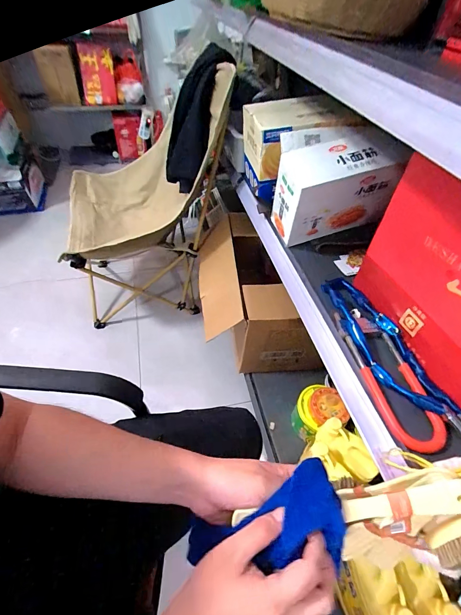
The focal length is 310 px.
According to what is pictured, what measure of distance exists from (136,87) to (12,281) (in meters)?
1.32

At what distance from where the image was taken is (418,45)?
575 millimetres

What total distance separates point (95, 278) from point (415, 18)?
48.76 inches

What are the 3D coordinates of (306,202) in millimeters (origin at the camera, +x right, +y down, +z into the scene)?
(156, -216, 644)

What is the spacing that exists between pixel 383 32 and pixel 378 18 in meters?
0.03

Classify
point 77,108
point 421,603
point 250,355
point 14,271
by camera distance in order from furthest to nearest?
point 77,108 > point 14,271 > point 250,355 > point 421,603

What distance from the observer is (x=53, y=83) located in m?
1.76

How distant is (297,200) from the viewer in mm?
647

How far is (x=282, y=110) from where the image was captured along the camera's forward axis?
77.8 centimetres

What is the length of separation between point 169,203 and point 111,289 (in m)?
0.43

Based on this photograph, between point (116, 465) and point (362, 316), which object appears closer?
point (116, 465)

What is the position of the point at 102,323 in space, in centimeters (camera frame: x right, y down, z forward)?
(-53.8, 6.7, 131.0)

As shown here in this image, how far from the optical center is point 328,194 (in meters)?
0.64

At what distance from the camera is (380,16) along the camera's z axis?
1.699 ft

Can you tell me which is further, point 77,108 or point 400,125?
point 77,108

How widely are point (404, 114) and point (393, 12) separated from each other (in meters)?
0.34

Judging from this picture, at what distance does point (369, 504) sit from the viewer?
0.990 feet

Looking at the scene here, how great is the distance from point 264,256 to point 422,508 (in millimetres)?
794

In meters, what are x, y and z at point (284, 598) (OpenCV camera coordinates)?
(0.041, 0.224, 0.240)

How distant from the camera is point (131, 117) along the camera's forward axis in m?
2.02

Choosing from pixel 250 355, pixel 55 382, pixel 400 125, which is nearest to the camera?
pixel 400 125

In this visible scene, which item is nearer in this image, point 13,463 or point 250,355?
point 13,463

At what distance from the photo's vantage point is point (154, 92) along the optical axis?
1918 millimetres
